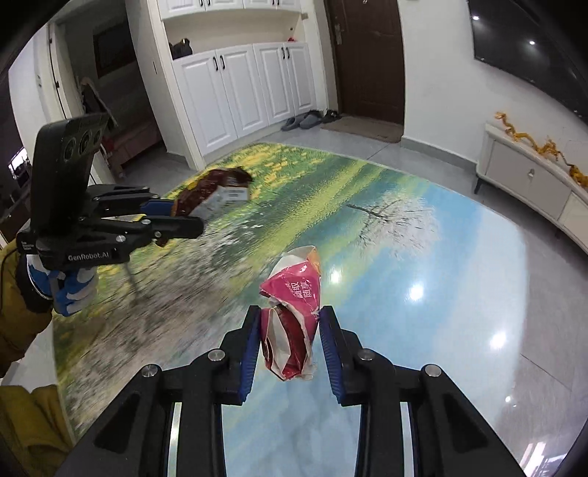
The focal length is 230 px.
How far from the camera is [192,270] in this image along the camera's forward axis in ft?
0.779

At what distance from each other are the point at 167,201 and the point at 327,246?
0.525 feet

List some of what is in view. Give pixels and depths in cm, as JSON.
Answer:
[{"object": "rug", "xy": [368, 220], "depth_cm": 24.6}, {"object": "crumpled pink-and-white wrapper", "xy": [294, 294], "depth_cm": 11.6}, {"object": "brown bag", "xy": [217, 184], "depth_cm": 14.9}]

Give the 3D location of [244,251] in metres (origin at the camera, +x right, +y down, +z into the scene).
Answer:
(-0.050, -0.005, 0.244)

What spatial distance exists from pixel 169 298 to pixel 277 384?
146mm

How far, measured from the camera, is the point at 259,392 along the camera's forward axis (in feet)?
0.469

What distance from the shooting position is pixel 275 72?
1539mm

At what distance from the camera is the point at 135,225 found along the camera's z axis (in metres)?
0.129

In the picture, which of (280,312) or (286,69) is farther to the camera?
(286,69)

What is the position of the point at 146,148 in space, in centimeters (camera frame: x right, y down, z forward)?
(-204.8, -152.6, 246.5)

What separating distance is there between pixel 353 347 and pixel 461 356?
0.415 feet

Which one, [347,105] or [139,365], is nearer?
[139,365]

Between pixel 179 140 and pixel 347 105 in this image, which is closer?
pixel 179 140

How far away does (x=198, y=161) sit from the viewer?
60.35 inches

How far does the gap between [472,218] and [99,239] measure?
0.381 meters

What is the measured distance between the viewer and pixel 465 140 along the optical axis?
1.014 metres

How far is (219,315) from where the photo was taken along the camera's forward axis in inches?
7.62

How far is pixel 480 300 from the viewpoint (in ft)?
0.501
